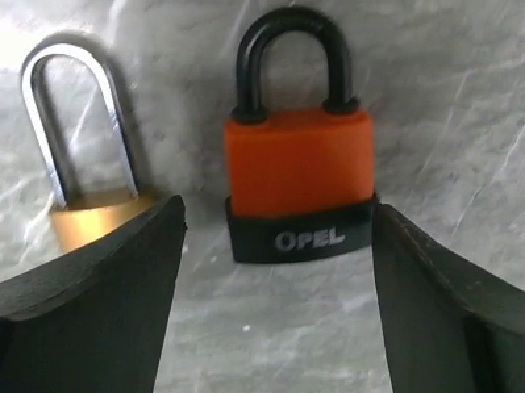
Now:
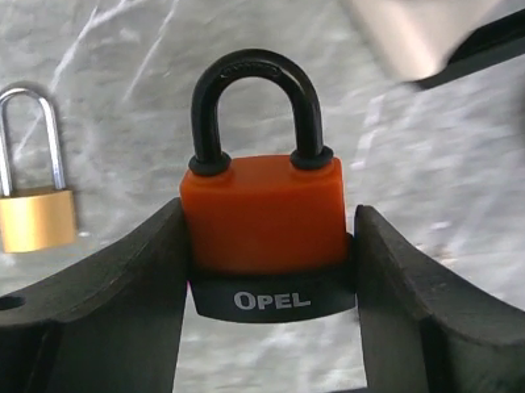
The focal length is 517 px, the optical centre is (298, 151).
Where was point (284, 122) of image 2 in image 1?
[494, 75]
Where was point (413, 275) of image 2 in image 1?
on the gripper
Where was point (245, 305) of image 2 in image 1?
moved
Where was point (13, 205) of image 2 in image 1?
[72, 221]
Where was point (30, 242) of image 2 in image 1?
hidden
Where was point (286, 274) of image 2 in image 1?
moved
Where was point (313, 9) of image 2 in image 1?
out of view
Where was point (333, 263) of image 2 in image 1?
moved
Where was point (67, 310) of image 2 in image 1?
on the gripper
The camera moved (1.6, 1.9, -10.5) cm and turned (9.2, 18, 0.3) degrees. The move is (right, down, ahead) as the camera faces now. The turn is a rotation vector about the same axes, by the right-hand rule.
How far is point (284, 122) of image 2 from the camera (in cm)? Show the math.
In image 1: (494, 75)
Lens distortion: small
With the camera's turn undone = (494, 75) rotated by (-9.2, -18, -0.3) degrees = (321, 161)
Disparity in y = 161 - 122 = 39 px
Pixels from centre = 161 - 151 = 10 px
Depth = (focal length × move down - pixels from centre × move ahead) / disparity = (517 × 1.9 - 10 × (-10.5)) / 39 = (982.3 - (-105)) / 39 = 1087.3 / 39 = 27.9 cm
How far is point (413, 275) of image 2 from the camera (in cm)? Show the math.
In image 1: it moves with the camera, so can't triangulate
Depth ≈ 9.1 cm
